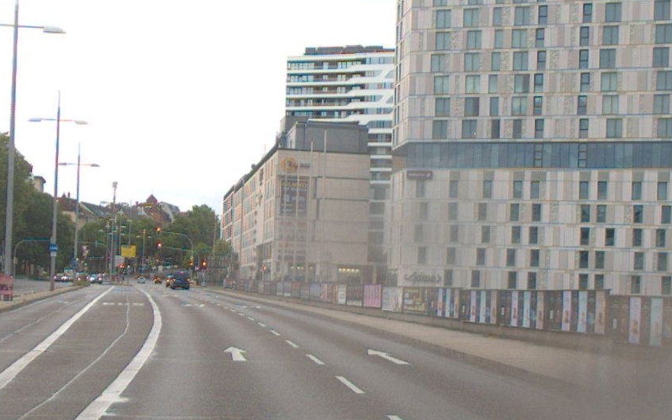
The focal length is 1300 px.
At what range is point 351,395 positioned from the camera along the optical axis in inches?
722

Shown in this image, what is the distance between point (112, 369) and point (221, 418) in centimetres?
825

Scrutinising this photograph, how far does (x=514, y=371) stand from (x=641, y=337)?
138 inches

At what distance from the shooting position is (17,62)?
199ft

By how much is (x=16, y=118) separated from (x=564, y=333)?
37.9 metres

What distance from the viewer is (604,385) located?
19216 mm

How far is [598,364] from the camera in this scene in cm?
2441

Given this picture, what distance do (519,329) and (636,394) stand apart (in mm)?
15114

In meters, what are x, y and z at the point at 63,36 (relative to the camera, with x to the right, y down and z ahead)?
(-12.90, -7.83, 61.20)

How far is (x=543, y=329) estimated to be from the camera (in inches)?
1212

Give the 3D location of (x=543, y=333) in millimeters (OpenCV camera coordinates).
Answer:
(4905, 2793, 30857)

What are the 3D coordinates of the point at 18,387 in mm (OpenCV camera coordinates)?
(-4573, 2433, 18382)

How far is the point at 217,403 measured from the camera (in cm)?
1660

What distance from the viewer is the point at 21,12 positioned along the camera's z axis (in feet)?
200

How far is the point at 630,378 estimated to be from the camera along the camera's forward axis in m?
20.8

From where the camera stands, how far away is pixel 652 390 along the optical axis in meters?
18.3

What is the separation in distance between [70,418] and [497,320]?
2155 cm
